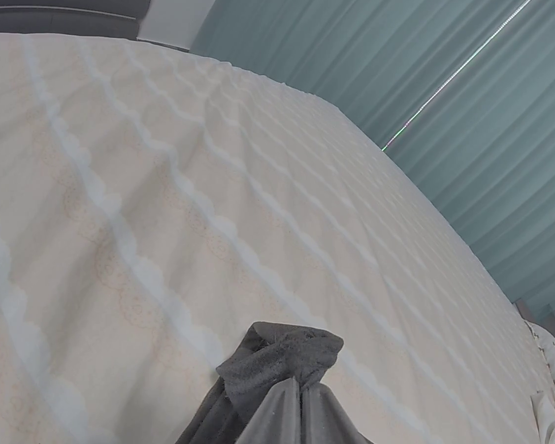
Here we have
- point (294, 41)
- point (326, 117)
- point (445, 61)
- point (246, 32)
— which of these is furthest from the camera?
point (246, 32)

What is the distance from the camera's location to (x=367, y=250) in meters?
0.321

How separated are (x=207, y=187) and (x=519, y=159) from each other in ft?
5.240

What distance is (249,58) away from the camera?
1.639 m

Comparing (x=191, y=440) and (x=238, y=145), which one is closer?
(x=191, y=440)

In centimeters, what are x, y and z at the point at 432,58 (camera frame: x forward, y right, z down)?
(110.3, 79.1, -89.5)

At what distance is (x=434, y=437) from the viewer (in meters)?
0.163

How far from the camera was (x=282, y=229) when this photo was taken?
0.817 ft

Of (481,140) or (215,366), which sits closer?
(215,366)

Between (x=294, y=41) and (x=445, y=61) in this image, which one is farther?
(x=294, y=41)

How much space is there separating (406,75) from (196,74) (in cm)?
125.7

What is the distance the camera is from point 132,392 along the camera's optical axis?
0.097 metres

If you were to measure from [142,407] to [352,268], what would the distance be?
235mm

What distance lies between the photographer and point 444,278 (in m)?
0.450

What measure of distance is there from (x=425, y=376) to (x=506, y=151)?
1.459 m

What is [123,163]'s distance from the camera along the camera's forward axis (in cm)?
19.0

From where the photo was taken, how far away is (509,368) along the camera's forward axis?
0.383 meters

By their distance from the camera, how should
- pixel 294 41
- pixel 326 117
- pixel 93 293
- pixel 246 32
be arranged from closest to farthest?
pixel 93 293, pixel 326 117, pixel 294 41, pixel 246 32

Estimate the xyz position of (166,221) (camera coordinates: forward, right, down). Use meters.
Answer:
(0.180, -0.081, -0.002)

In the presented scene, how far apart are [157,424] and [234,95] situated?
18.81 inches

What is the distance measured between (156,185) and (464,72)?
155.5 cm

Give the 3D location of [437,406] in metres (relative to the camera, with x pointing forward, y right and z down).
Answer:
(0.193, 0.166, 0.189)

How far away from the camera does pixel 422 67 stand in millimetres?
1147
